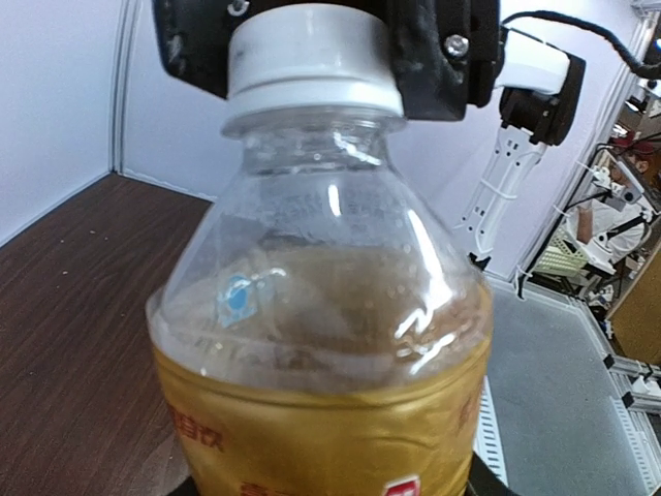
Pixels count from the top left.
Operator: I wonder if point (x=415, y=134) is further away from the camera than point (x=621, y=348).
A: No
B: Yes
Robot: A
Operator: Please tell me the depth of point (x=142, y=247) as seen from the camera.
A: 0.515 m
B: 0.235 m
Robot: A
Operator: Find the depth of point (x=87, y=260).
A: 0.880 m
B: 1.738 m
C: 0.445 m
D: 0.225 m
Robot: C
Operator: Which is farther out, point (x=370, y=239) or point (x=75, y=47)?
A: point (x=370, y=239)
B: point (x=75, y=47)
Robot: B
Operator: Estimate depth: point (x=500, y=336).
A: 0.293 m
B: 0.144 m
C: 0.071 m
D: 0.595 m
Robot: D
